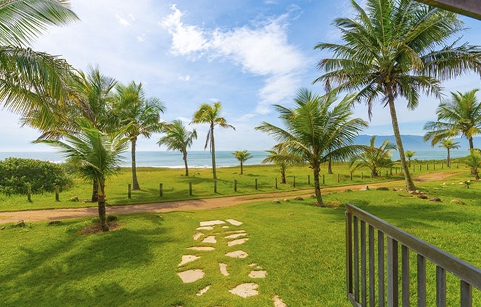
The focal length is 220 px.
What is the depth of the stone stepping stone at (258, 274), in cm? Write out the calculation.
Edge pixels: (248, 274), (266, 274)
Actual size ≈ 29.4 cm
Apparent size = 266 − 248 = 18 px
Depth = focal length × actual size / apparent size = 220 × 29.4 / 18 = 359.3 cm
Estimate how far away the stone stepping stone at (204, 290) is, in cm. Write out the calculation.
Edge pixels: (196, 295), (210, 286)
Actual size ≈ 24.7 cm
Apparent size = √((210 − 196)² + (295 − 286)²) = 17 px
Depth = focal length × actual size / apparent size = 220 × 24.7 / 17 = 319.6 cm
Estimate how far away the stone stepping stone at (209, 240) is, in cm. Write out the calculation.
Edge pixels: (201, 241), (216, 241)
Actual size ≈ 35.8 cm
Apparent size = 216 − 201 = 15 px
Depth = focal length × actual size / apparent size = 220 × 35.8 / 15 = 525.1 cm
